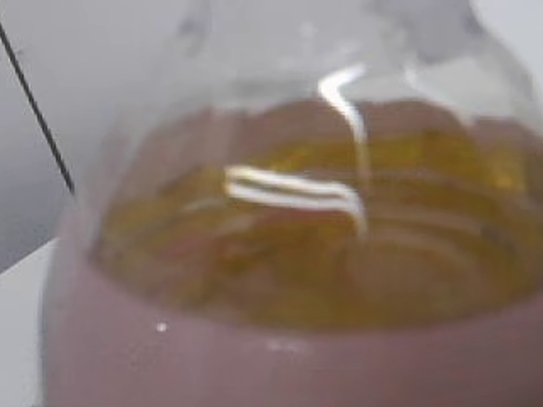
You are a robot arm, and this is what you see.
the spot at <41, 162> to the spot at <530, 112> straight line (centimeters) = 33.6
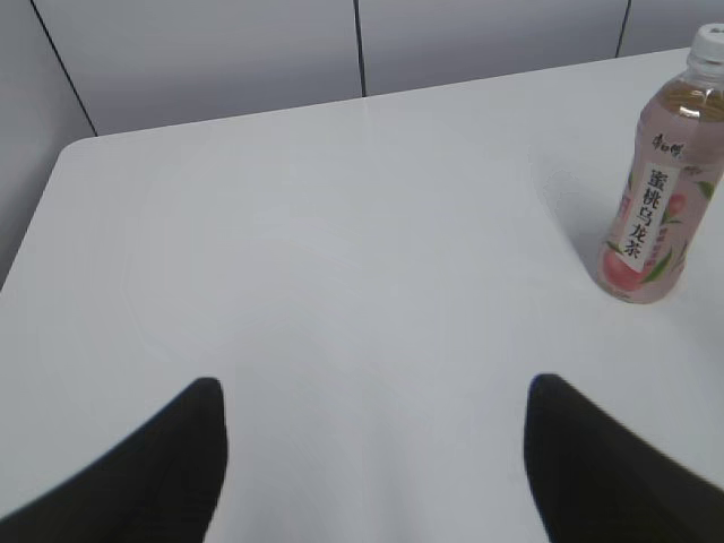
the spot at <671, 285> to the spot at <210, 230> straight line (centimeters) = 42.6
